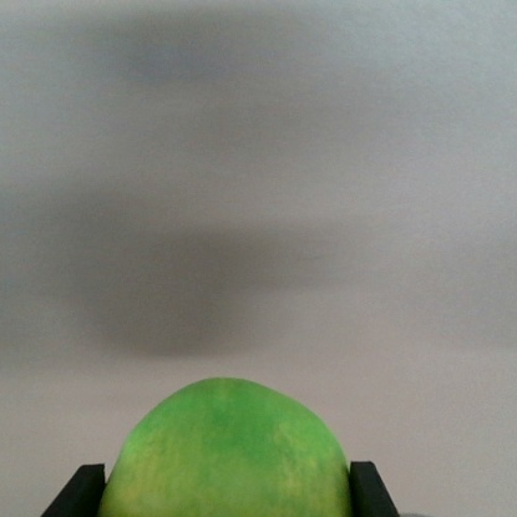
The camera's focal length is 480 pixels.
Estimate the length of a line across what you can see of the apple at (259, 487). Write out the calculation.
True span ≈ 7.1 cm
Edge pixels: (106, 487), (348, 487)
Apparent span = 348 - 106 = 242 px
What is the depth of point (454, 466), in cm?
38.5
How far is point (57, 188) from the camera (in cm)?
27.8
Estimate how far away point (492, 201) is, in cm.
26.7
